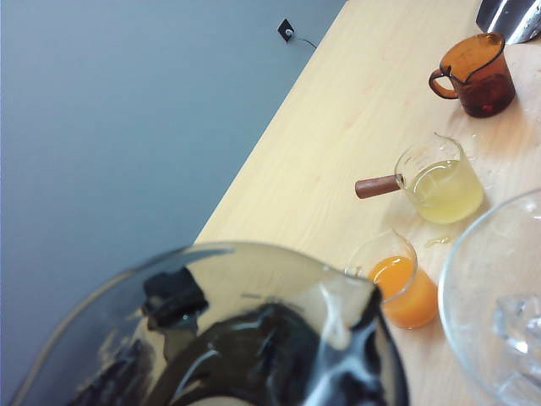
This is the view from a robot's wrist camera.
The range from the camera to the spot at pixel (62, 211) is 1.407 m.
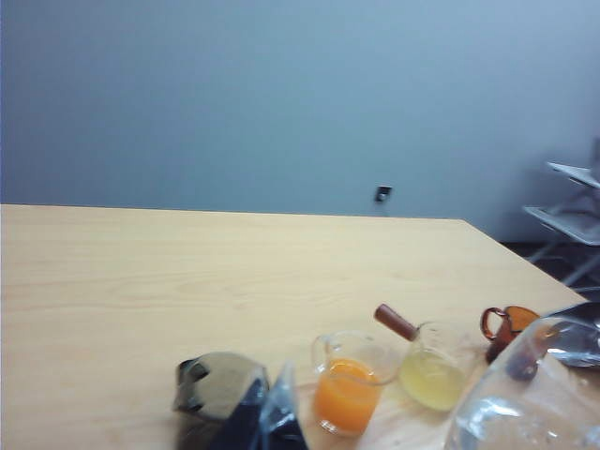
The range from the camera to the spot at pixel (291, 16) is 1.562 m.
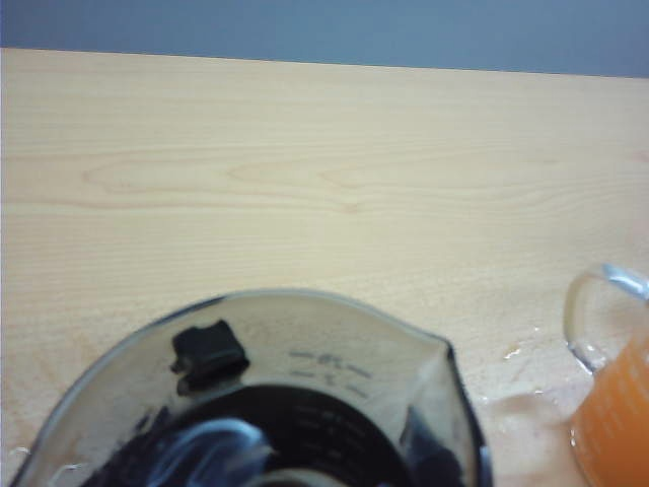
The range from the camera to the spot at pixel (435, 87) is 0.409 m.
